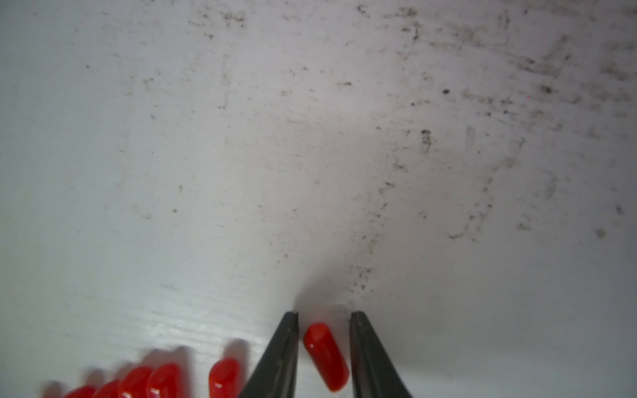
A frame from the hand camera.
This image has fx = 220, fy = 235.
Range to the spot at (409,94) in centimeters? Just the number. 8.8
I'd like the distance from the camera to the spot at (249,185). Report lengths in centimeters. Just the number. 9.2
From this vantage point, how far off is the spot at (68,100) in centimeters? Just the number. 9.2
Need depth of the spot at (113,23) from the camera. Report lengths in centimeters. Just the number. 9.0
The spot at (429,72): less than 4.4cm from camera? True or false? False
